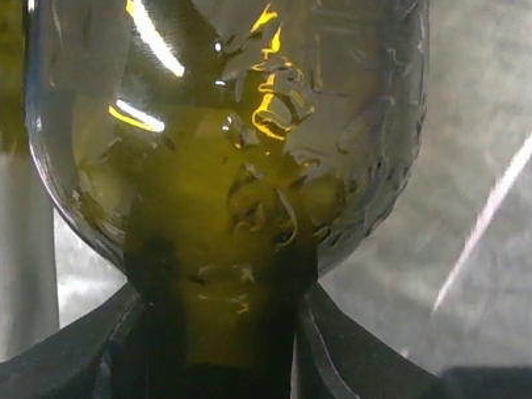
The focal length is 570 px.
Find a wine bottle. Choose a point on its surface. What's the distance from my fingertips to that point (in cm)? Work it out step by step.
Where the fingertips would meet: pixel (227, 276), depth ≈ 14.9 cm
Wine bottle: pixel (225, 95), depth ≈ 9.0 cm
Forward = object depth - fingertip depth = 9.0 - 14.9 = -5.9 cm
Right of the fingertips ≈ 0.2 cm
Down from the fingertips ≈ -3.6 cm
Straight-line distance = √(forward² + right² + down²) = √((-5.9)² + 0.2² + (-3.6)²) = 6.9 cm
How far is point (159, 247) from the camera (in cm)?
10.2
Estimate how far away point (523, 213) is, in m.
0.155
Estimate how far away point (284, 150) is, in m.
0.094
